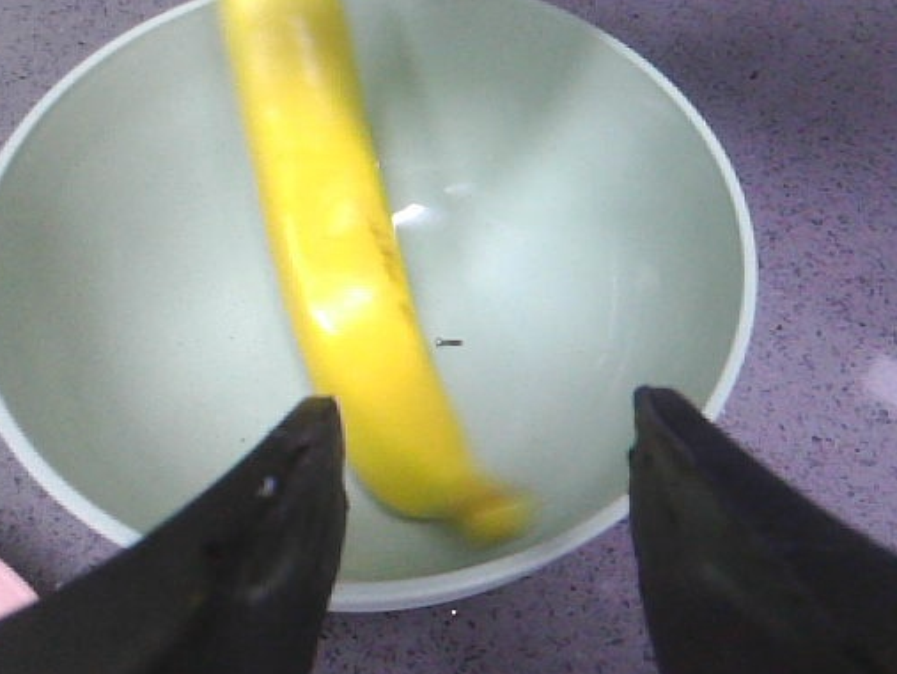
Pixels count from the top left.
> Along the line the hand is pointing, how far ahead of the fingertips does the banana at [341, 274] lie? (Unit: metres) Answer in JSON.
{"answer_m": 0.149}
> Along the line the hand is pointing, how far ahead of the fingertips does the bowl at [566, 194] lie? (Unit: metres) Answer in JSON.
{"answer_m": 0.197}
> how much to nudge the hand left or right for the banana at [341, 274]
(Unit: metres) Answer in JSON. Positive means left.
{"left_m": 0.042}
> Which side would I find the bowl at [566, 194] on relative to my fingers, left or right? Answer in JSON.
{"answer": "right"}
